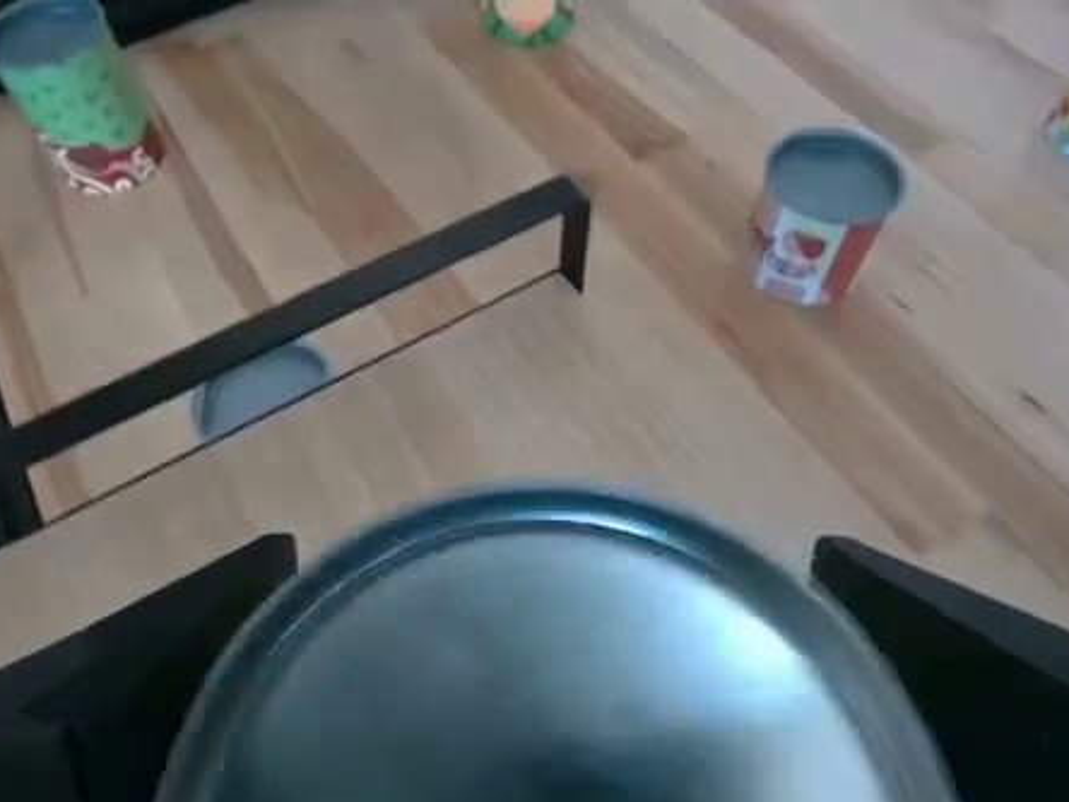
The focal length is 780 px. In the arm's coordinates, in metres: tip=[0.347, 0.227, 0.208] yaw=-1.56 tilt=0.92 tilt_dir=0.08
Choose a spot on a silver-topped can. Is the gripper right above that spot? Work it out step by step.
Silver-topped can: pixel (533, 687)
Spot straight below the gripper: (565, 789)
Offset right in the picture ≈ -0.003 m
Offset up in the picture ≈ -0.024 m, ignoring height (the point only appears above the landing spot because of the viewpoint)
Picture right, in the arm's axes = (cos(yaw), sin(yaw)) = (cos(-1.56), sin(-1.56)) = (0.011, -1.000)
Picture up, in the arm's axes = (-sin(yaw), cos(yaw)) = (1.000, 0.011)
Move = offset right × picture right + offset up × picture up = -0.003 × (0.011, -1.000) + (-0.024) × (1.000, 0.011) = (-0.024, 0.003) m
Target = tip + move = (0.347, 0.227) + (-0.024, 0.003) = (0.323, 0.230) m
Length of the move = √((-0.024)² + 0.003²) = 0.024 m
Lined up (within 0.02 m)? 0.024 ≥ 0.02, so no
